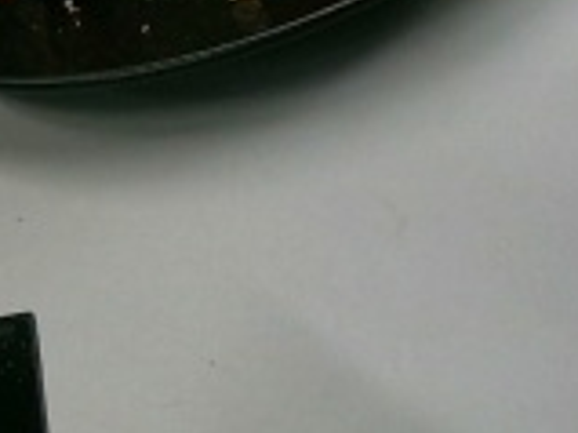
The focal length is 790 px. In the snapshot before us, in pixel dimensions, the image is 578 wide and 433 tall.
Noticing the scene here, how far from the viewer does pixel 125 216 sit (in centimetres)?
16.9

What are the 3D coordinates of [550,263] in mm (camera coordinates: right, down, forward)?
(46, 8, 134)

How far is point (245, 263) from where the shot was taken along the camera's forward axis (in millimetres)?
152

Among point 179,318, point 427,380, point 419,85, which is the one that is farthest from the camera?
point 419,85

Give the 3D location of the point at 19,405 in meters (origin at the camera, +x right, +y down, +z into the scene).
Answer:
(-0.028, 0.020, 0.083)

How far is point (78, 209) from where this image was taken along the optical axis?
17.4 cm

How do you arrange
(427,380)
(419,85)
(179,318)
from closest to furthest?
1. (427,380)
2. (179,318)
3. (419,85)

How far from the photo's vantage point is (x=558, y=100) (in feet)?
0.516

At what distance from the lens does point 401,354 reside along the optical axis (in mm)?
131

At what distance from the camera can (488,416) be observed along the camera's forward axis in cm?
12.0

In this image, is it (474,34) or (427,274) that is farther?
(474,34)

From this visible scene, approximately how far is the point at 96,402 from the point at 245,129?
6.7cm

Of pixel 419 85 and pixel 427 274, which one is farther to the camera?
pixel 419 85

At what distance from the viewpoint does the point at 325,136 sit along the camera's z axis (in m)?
0.168

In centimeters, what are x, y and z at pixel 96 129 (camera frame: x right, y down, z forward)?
(-4.4, -2.0, 18.9)

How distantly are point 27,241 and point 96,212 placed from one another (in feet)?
0.052

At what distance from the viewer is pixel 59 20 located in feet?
0.629

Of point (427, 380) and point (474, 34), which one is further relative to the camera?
point (474, 34)

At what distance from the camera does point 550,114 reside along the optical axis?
155mm

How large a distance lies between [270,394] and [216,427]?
0.011 metres

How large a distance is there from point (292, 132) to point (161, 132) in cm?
3.1

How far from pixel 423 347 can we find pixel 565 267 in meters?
0.029

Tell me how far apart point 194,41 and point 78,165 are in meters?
0.042
